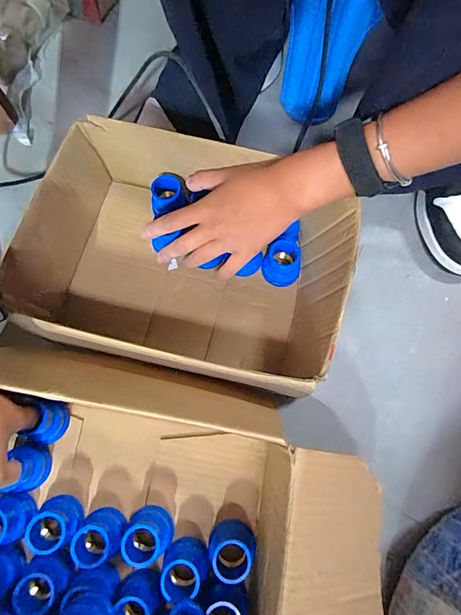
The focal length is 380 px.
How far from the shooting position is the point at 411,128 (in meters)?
0.276

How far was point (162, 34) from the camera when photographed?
21.16 inches

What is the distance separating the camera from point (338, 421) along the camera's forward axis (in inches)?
15.16

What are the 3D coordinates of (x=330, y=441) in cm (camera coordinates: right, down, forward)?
(9.9, 13.2, 38.0)

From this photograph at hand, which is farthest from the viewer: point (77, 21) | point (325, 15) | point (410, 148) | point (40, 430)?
point (77, 21)

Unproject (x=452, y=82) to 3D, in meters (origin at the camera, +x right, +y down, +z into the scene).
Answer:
(0.151, -0.153, 0.260)

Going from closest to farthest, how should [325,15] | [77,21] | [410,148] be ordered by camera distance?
[410,148] → [325,15] → [77,21]

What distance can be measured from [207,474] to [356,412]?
0.160 m

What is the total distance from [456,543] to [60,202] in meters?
0.459

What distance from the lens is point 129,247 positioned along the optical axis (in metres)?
0.440

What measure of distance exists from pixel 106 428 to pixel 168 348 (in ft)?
0.322

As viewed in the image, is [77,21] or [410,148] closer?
[410,148]

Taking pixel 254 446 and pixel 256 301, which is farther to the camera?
pixel 256 301

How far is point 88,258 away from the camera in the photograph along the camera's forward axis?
1.424ft

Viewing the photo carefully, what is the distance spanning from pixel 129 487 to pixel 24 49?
22.43 inches

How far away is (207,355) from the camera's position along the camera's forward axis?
399 millimetres

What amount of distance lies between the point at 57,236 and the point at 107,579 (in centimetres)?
31.6

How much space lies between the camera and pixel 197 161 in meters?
0.393

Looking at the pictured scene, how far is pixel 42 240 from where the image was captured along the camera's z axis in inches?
14.33

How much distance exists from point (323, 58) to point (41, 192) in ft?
1.108

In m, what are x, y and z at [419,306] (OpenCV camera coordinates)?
(0.208, -0.001, 0.423)

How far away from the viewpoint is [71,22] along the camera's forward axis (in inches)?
21.50

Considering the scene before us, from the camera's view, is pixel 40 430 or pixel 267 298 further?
pixel 267 298
